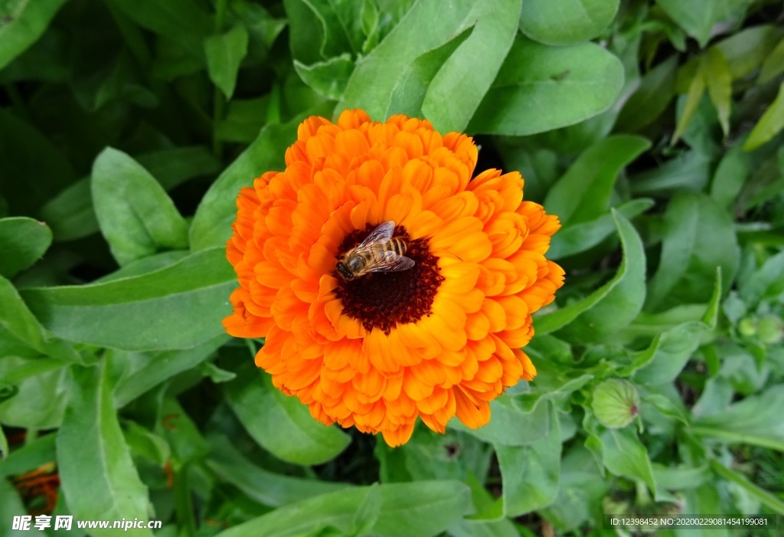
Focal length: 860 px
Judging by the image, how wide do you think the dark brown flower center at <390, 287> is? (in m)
0.019 m
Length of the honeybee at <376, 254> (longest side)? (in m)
0.013 m
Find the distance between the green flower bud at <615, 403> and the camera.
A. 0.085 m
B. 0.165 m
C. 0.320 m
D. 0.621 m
B. 0.165 m
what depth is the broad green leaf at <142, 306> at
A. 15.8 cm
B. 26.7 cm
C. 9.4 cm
A. 15.8 cm
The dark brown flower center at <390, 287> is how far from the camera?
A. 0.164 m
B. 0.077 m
A. 0.164 m
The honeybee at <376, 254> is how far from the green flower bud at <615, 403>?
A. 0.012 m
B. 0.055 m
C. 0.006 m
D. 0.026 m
B. 0.055 m
